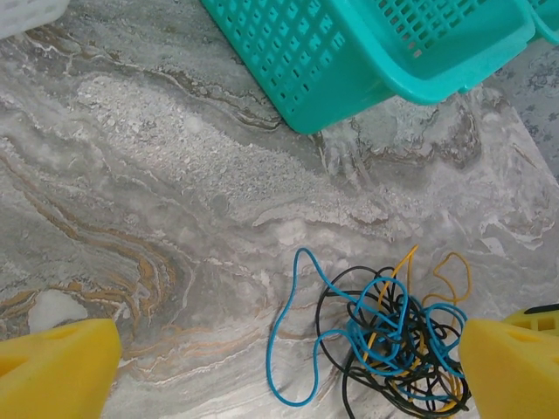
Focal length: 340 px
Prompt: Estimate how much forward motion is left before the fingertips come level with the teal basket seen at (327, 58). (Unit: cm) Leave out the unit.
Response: 13.3

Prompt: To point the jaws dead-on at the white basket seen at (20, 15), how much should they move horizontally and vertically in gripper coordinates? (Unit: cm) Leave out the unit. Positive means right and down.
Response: (-12.7, -8.5)

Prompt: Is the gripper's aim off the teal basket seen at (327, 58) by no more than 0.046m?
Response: nope

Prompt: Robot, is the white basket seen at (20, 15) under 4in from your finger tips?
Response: nope

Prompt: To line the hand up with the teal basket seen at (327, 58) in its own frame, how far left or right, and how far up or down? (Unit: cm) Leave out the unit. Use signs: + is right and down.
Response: (2.1, -6.6)

